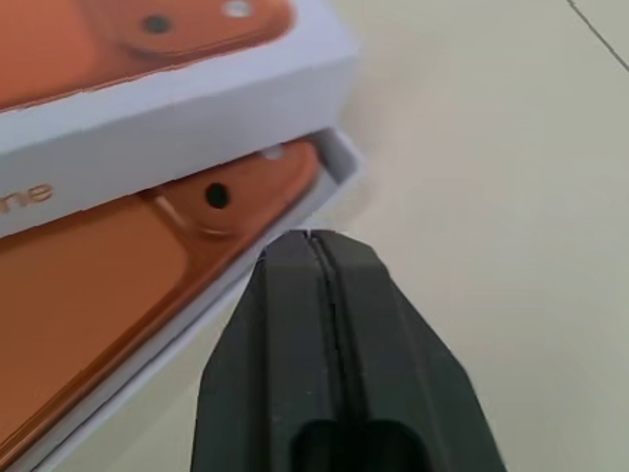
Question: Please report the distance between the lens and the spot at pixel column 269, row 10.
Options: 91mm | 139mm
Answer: 139mm

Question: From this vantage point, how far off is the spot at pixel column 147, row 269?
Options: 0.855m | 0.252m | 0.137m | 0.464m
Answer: 0.137m

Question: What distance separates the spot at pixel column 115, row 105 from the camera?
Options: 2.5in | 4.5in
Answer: 4.5in

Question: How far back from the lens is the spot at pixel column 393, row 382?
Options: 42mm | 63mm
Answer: 63mm

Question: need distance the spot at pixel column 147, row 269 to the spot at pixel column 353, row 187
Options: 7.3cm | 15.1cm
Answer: 7.3cm

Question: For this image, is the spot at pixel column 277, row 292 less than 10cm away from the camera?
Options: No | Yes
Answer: Yes

